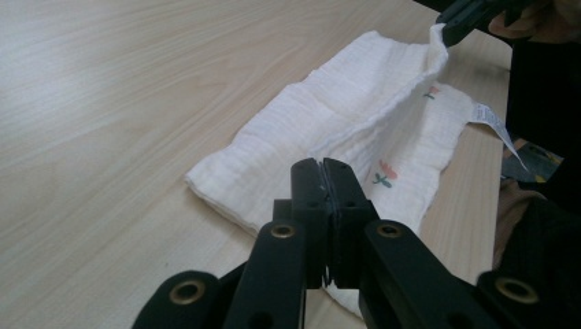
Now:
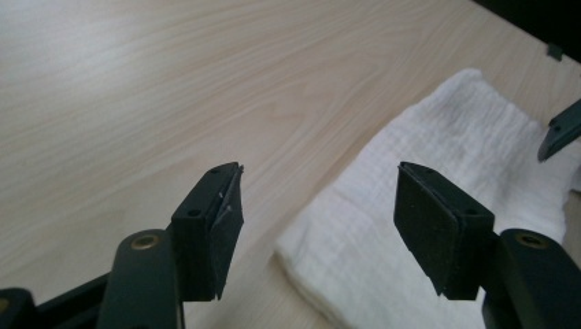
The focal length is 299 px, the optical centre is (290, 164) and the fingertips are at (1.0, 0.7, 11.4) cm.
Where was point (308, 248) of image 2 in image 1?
[213, 173]
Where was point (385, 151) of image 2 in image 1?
[288, 99]
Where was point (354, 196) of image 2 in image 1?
[258, 131]
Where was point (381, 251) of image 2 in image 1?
[283, 171]
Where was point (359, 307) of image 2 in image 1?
[258, 210]
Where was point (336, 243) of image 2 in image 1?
[239, 166]
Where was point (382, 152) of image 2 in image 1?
[286, 100]
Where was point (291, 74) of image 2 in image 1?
[214, 53]
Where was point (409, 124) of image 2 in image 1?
[311, 79]
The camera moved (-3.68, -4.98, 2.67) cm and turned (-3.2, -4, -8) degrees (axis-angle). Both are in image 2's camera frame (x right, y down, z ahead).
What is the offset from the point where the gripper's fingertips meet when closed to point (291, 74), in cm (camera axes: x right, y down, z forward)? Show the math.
In image 1: (214, 53)
Lens distortion: small
Corrected for the turn = (214, 53) rotated by (3.2, 4, 8) degrees = (252, 27)
Shift in y = 27 - 74 = -47 px
Pixels from centre = 27 - 164 = -137 px
Depth = (focal length × move down - pixels from centre × move ahead) / shift = (299 × (-4.98) - (-137) × 2.67) / (-47) = (-1489.02 - (-365.79)) / (-47) = -1123.23 / (-47) = 23.9 cm
Right of the camera = (x - centre x) × depth / focal length = (291 - 290) × 23.9 / 299 = 0.1 cm
Down from the camera = (y - centre y) × depth / focal length = (74 - 164) × 23.9 / 299 = -7.2 cm
From the fingertips = (right, down, depth) - fingertips = (0.1, -7.2, 23.9) - (1.0, 0.7, 11.4) = (-0.9, -7.9, 12.5) cm
Would closing now pinch that exact spot? no
